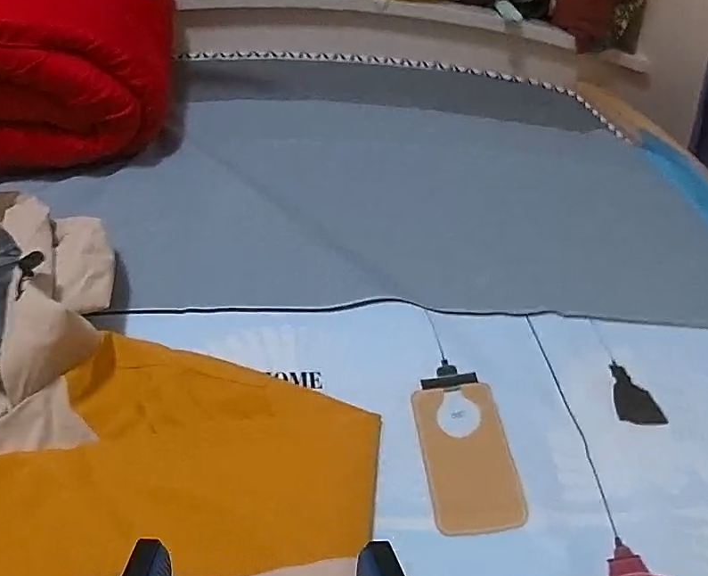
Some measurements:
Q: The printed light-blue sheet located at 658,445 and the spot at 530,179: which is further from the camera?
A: the spot at 530,179
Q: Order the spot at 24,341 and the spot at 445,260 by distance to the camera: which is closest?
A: the spot at 24,341
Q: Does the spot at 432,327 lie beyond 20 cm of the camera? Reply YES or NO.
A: YES
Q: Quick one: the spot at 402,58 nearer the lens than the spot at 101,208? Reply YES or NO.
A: NO
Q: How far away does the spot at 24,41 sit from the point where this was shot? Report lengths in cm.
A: about 48.1 cm
